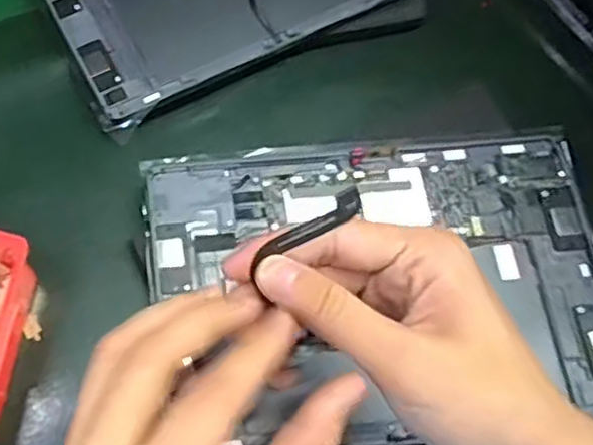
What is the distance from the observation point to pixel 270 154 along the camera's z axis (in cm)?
42.4

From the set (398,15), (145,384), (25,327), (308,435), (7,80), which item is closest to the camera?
(145,384)

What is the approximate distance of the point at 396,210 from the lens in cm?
43.2

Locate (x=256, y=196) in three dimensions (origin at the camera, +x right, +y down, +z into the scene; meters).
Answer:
(-0.025, -0.016, 0.414)

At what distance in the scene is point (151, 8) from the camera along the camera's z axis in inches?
17.68

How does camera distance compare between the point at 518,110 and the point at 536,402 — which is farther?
the point at 518,110

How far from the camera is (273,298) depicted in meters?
0.28

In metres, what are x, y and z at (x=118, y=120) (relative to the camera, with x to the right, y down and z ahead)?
(-0.112, -0.064, 0.412)

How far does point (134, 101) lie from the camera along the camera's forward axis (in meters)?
0.42

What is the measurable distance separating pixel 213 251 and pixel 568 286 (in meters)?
0.20

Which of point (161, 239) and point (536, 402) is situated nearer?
point (536, 402)

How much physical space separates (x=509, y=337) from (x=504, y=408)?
1.02 inches

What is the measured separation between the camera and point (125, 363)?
237 mm

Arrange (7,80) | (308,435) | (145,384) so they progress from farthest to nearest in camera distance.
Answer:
(7,80) > (308,435) > (145,384)

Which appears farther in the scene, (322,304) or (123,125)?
(123,125)

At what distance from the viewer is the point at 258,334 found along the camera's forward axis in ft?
0.82

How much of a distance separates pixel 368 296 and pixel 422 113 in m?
0.20

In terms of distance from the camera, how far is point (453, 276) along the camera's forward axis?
0.28 metres

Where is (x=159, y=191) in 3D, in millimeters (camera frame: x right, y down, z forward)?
(-82, -18, 398)

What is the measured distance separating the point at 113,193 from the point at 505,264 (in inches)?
9.43

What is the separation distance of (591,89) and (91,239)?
0.37 m

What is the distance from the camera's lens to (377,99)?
482 millimetres

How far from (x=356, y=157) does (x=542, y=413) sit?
19.1 centimetres
